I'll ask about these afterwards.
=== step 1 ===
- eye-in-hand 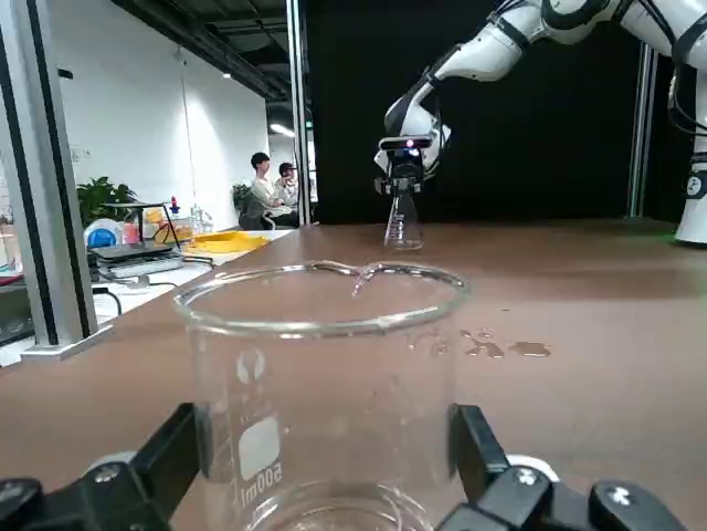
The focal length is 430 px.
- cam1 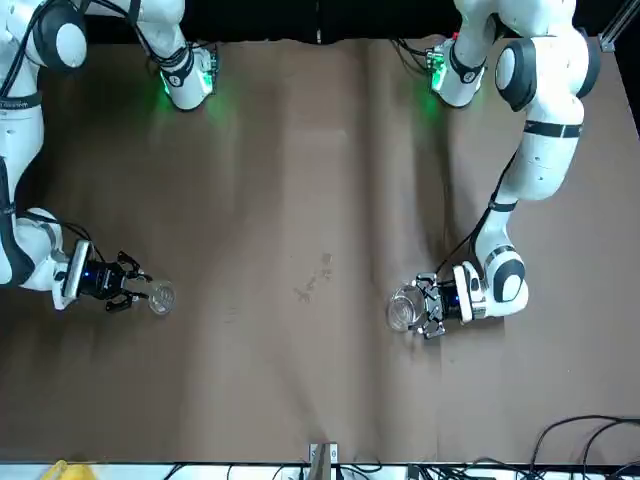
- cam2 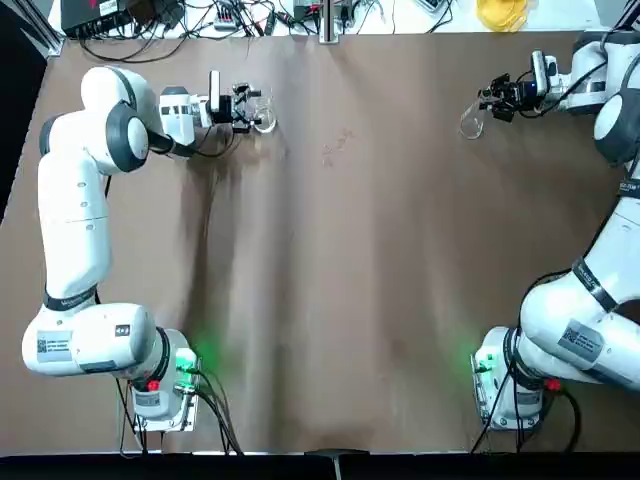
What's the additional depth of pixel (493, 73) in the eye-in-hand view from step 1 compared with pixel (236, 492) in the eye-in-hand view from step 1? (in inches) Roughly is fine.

30

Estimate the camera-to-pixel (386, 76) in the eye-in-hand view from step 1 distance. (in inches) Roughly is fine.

57

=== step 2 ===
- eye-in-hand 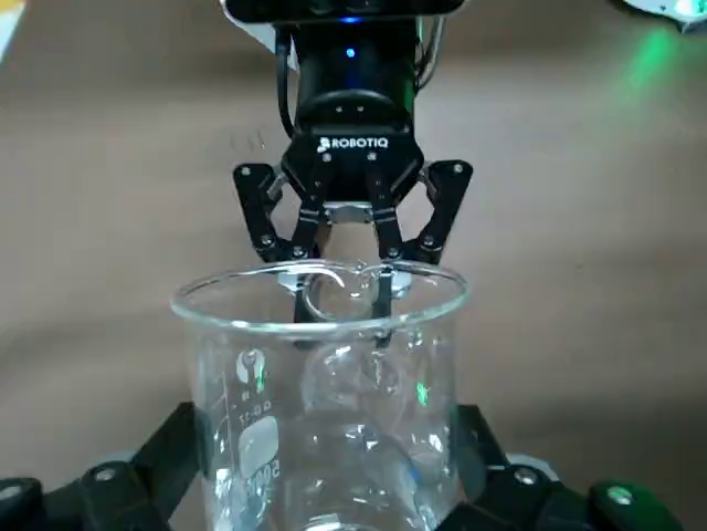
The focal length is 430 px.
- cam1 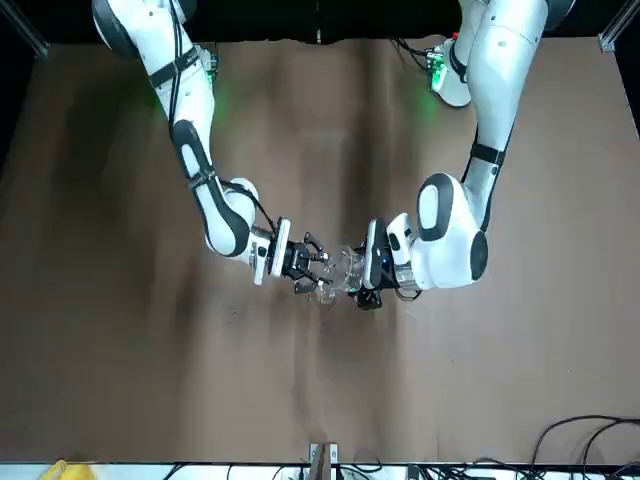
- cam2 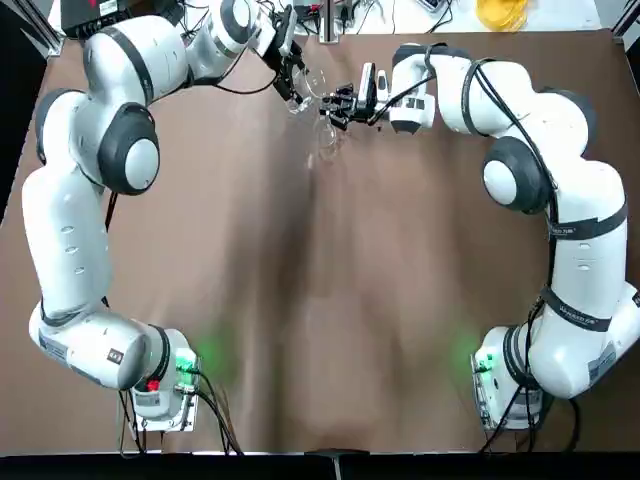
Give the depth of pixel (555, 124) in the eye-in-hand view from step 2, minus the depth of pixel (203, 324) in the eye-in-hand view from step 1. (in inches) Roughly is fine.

16

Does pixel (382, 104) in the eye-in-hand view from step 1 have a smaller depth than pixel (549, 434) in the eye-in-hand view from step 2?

No.

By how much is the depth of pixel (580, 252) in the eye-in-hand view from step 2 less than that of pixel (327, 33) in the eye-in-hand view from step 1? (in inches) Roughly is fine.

39

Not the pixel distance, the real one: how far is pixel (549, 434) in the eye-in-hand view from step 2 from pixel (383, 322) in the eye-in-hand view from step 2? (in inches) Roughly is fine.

10

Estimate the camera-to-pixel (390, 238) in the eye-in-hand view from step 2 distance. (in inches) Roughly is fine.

8

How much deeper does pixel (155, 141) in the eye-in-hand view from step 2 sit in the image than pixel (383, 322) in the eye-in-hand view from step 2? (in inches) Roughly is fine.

14

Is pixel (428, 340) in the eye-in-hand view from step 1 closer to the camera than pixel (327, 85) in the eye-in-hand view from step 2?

Yes.

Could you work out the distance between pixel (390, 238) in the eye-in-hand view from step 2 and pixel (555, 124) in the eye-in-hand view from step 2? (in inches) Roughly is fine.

17

